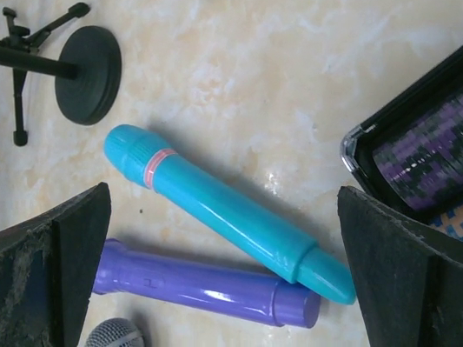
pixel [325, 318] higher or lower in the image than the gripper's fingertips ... lower
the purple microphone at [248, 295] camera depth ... 9.8 inches
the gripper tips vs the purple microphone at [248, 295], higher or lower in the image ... higher
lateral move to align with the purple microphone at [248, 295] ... 0.5 inches to the right
